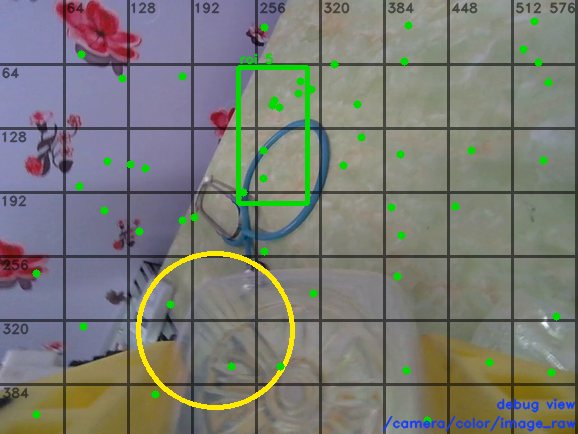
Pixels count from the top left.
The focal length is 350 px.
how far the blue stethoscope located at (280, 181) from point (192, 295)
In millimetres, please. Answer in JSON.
{"answer_mm": 230}

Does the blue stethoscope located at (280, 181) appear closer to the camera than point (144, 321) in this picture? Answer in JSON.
{"answer": true}

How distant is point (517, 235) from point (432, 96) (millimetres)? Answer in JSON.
{"answer_mm": 160}

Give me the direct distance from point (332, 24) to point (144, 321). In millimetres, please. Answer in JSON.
{"answer_mm": 540}

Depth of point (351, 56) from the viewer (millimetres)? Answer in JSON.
{"answer_mm": 444}

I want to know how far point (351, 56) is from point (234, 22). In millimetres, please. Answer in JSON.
{"answer_mm": 305}

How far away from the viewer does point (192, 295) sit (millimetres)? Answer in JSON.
{"answer_mm": 545}

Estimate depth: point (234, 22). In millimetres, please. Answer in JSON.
{"answer_mm": 637}

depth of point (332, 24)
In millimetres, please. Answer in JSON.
{"answer_mm": 491}

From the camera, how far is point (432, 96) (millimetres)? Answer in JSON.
{"answer_mm": 344}

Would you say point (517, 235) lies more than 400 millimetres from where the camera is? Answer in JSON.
{"answer": false}

